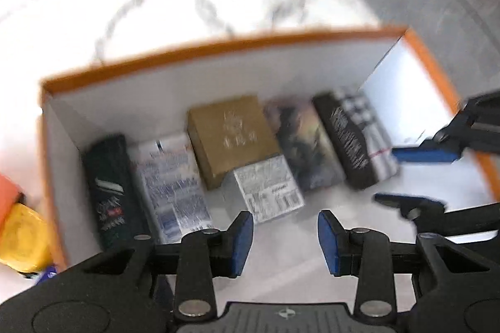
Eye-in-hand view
How wide does the small white labelled box at pixel column 271, row 189 measure?
About 5.9 cm.

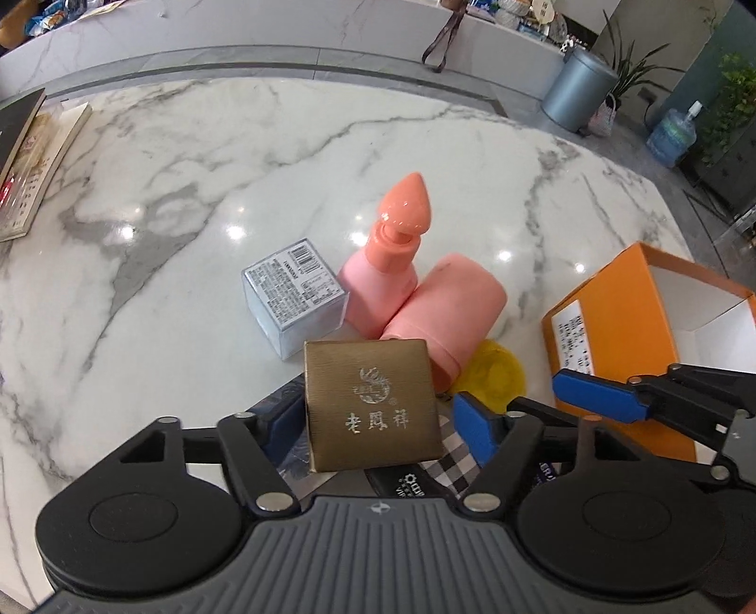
How wide does the gold box at pixel column 371, row 406 measure?
About 5.3 cm.

